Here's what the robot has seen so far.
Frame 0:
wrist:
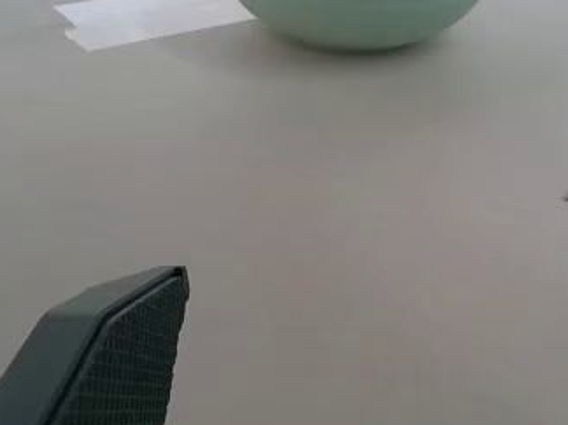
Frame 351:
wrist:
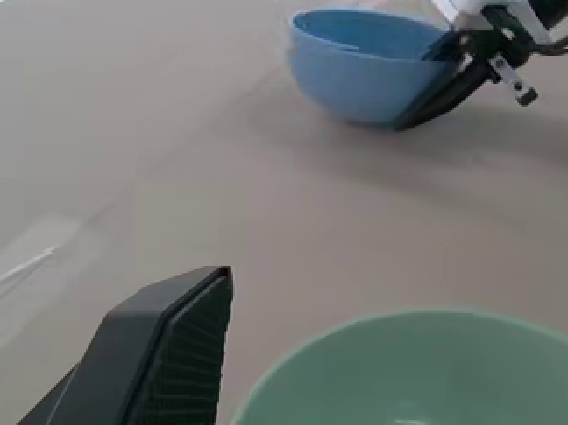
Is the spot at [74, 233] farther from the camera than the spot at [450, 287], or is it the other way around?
spot at [74, 233]
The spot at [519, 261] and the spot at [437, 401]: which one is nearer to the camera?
spot at [437, 401]
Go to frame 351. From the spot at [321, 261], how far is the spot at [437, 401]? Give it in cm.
14.4
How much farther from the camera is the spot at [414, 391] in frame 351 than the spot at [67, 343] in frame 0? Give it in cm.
17.4
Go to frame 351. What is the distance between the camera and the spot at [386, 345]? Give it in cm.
24.7
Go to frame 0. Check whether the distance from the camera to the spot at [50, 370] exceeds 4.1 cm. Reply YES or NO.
YES.
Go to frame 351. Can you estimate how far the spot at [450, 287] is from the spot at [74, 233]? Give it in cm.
22.4
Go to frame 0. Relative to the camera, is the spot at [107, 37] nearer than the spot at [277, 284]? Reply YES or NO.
NO.
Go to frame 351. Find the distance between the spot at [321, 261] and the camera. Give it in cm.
38.1
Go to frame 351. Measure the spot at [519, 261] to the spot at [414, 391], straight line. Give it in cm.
14.7
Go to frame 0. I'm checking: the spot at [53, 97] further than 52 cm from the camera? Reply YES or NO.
NO.
